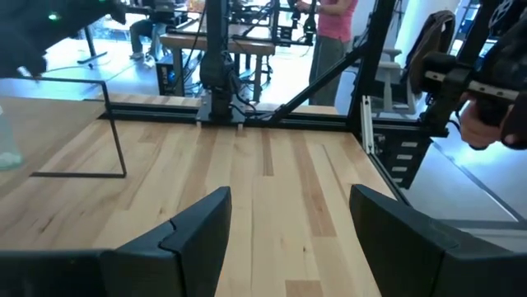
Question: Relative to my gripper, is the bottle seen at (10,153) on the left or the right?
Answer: left

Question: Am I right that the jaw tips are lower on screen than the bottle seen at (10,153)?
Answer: yes

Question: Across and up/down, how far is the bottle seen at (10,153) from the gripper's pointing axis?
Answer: 10.5 in left, 1.4 in down

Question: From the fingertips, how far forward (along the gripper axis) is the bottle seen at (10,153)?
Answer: 5.9 in

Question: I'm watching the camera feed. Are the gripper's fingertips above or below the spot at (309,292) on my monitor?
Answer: above

